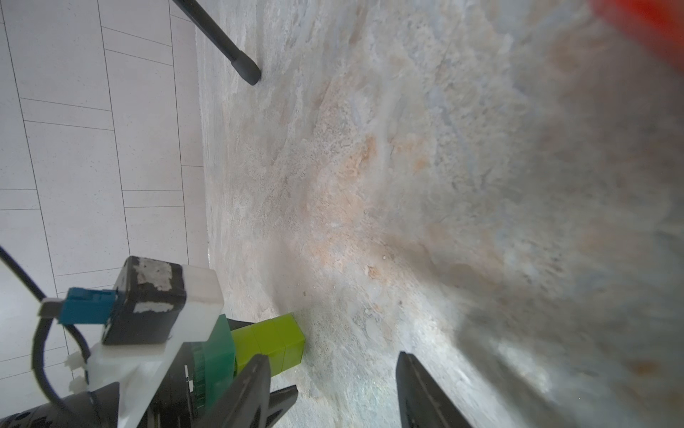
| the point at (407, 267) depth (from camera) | 11.5 cm |
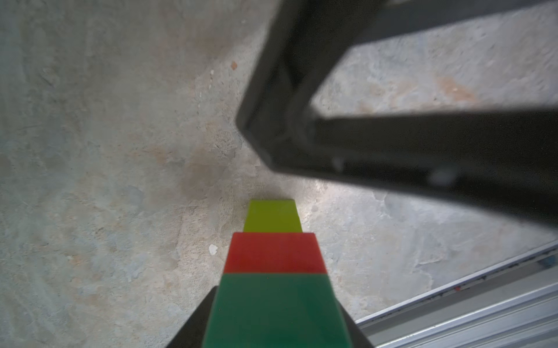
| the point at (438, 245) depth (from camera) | 14.4 cm |
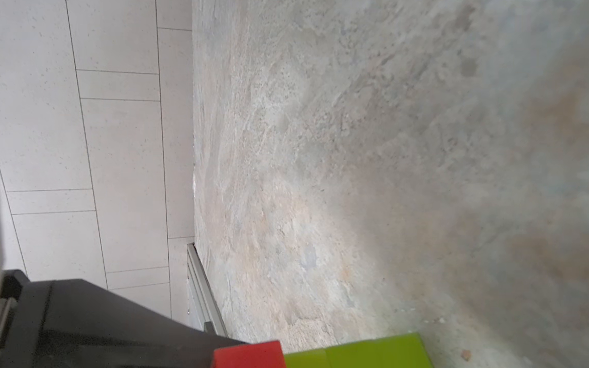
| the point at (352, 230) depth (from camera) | 16.6 cm |
